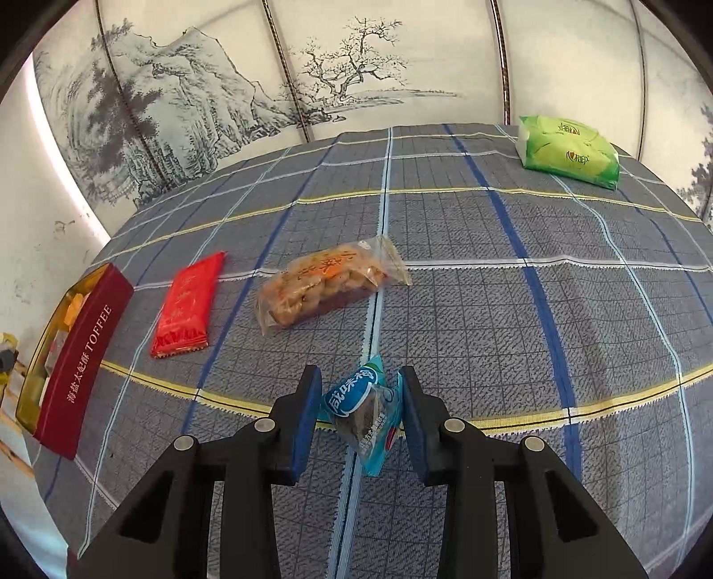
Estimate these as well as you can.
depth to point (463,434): 3 in
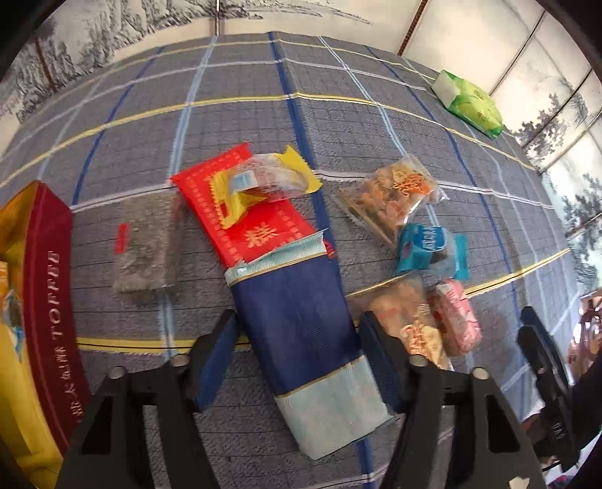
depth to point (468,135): 10 in
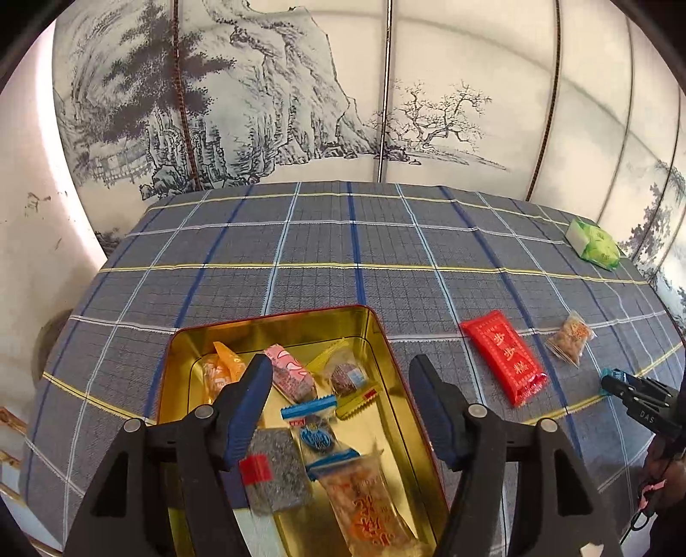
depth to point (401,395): 7 in
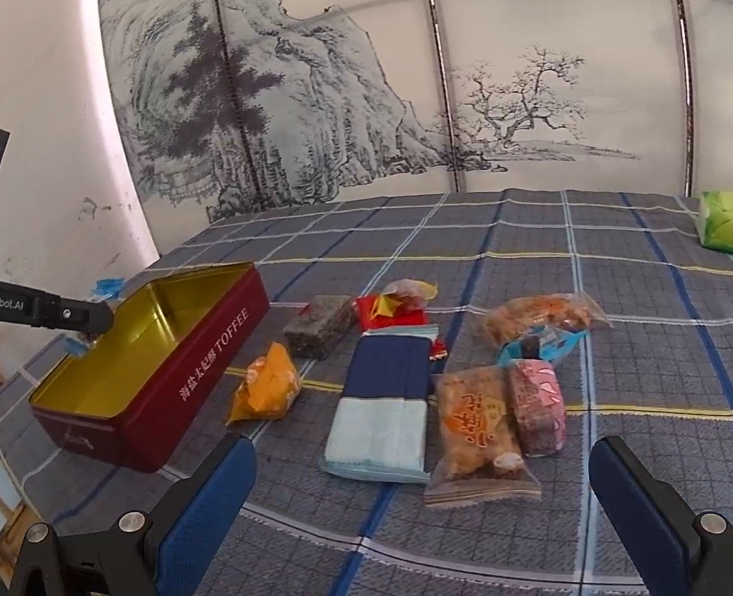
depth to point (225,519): 3 in
